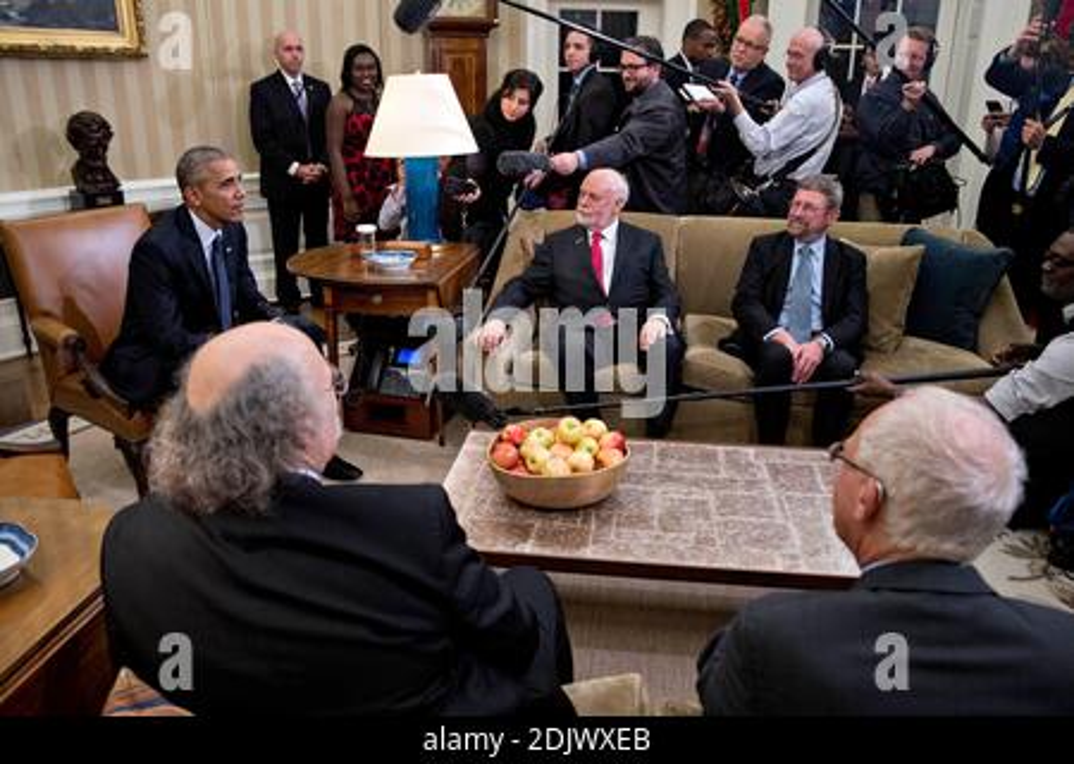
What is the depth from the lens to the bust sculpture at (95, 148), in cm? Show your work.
Edges: (86, 110), (97, 195)
Actual size across the line of sight: about 37.3 cm
Size in pixels = sqrt((97 - 86)^2 + (195 - 110)^2) = 86 px
Focal length: about 860 px
Distance = focal length * actual size / size in pixels = 860 * 37.3 / 86 = 373.0 cm
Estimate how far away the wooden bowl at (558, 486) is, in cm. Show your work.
Edges: (487, 461), (628, 461)
Actual size across the line of sight: about 31.9 cm
Size in pixels = 628 - 487 = 141 px
Distance = focal length * actual size / size in pixels = 860 * 31.9 / 141 = 194.6 cm
